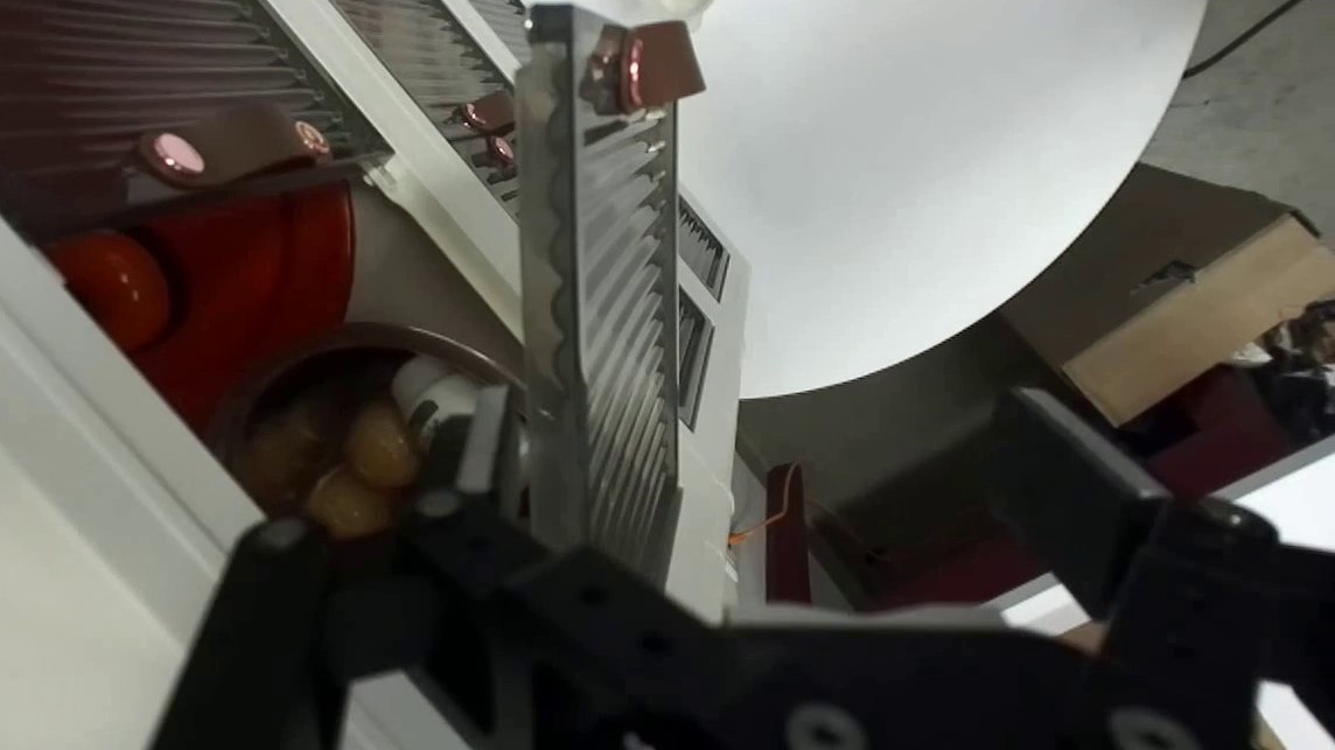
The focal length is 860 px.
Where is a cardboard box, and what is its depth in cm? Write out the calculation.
Location: (1197, 264)
Edge pixels: (1081, 391), (1265, 198)
Span in pixels = sqrt((1265 - 1081)**2 + (391 - 198)**2) = 267 px
Physical span ~ 36.8 cm
Distance from the camera = focal length * physical span / span in pixels = 860 * 36.8 / 267 = 118.5 cm
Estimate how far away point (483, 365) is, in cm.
36.7
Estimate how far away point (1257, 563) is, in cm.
11.1
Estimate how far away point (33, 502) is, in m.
0.155
